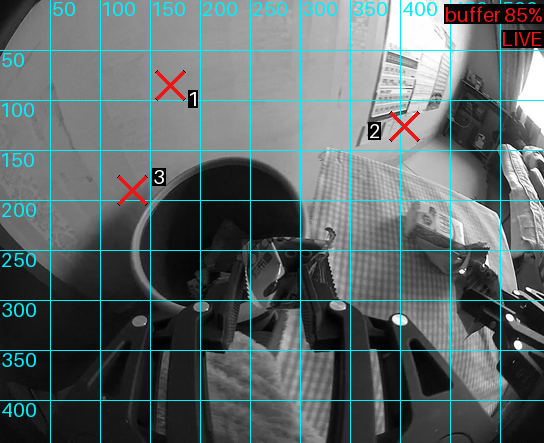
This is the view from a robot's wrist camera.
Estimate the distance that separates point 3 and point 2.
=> 1167 millimeters
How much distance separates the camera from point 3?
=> 327 millimeters
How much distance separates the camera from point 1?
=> 249 millimeters
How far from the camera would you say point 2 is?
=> 856 millimeters
